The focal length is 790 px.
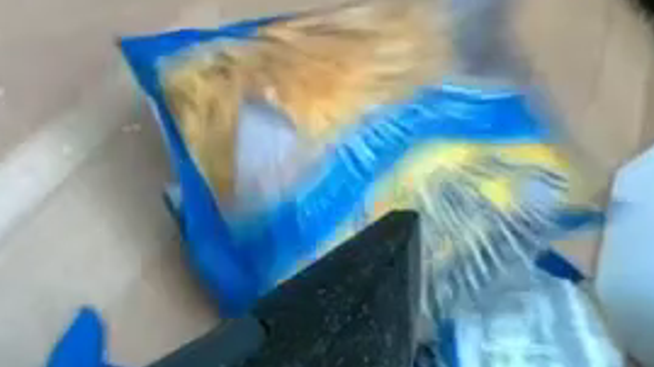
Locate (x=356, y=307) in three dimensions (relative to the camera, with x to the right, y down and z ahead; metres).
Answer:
(0.003, 0.012, 0.078)

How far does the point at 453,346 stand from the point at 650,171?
215mm

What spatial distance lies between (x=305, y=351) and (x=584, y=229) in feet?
1.159

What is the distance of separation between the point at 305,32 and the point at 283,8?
79 millimetres

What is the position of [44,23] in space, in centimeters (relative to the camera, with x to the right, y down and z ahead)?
(-8.2, -4.9, 25.3)

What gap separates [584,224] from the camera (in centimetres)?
39.7

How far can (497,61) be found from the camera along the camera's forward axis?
41.0 cm

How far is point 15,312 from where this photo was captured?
8.47 inches

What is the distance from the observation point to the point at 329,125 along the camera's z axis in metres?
0.239

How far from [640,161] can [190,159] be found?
0.930ft

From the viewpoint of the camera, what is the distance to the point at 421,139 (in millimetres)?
246

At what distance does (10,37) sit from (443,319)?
0.494 feet

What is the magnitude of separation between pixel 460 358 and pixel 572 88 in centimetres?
26.3

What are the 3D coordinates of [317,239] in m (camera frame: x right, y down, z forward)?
(-0.001, 0.016, 0.235)

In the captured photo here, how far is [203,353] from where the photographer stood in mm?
71

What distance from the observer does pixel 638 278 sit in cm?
35.4

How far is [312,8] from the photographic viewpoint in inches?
13.14

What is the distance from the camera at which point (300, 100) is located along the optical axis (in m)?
0.236
